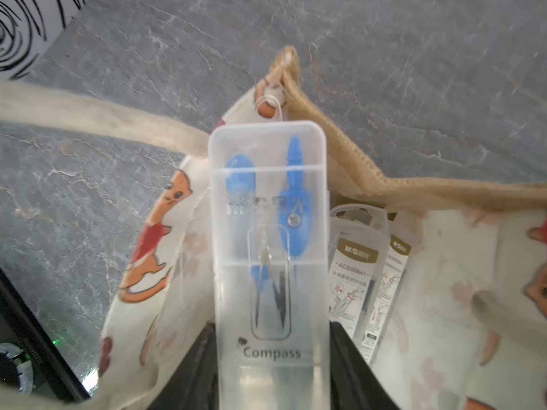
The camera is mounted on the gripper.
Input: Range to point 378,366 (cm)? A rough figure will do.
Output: About 17cm.
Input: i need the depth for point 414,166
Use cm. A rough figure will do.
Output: About 23cm.
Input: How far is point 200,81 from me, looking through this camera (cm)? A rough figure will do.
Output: About 26cm.
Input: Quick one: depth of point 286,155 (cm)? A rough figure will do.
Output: About 8cm.
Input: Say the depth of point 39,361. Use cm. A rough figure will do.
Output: About 26cm.
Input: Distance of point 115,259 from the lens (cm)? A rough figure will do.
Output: About 26cm.
